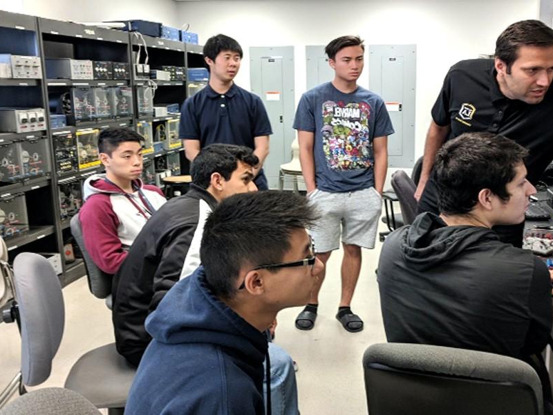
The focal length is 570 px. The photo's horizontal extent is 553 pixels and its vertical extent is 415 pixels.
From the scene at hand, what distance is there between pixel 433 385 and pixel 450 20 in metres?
6.84

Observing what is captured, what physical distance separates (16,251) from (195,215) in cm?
295

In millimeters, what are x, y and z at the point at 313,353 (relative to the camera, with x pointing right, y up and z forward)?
(202, -794, 3100)

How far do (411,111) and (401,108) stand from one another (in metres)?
0.14

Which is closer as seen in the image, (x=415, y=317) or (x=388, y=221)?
(x=415, y=317)

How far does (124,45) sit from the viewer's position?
17.4 ft

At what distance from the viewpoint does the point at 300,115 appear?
3303mm

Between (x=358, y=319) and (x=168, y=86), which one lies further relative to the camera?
(x=168, y=86)

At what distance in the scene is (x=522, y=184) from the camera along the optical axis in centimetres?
159

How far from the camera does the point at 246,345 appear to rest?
1.11 meters

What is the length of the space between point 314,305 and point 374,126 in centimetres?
115

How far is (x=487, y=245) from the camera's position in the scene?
1389mm

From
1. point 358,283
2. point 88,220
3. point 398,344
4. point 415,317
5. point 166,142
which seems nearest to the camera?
point 398,344

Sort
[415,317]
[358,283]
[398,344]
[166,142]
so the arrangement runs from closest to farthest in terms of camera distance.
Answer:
[398,344], [415,317], [358,283], [166,142]

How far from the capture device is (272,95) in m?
7.64

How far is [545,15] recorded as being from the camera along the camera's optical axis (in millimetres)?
6732

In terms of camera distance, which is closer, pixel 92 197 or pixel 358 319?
pixel 92 197

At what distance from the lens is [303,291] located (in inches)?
48.4

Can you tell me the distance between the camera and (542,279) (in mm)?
1349

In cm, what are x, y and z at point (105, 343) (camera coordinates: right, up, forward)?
(-97, -77, 336)

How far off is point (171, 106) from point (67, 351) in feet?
11.3

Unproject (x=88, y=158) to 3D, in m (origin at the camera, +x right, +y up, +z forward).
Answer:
(-1.49, 0.39, 4.71)

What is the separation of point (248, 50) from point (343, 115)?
4761mm
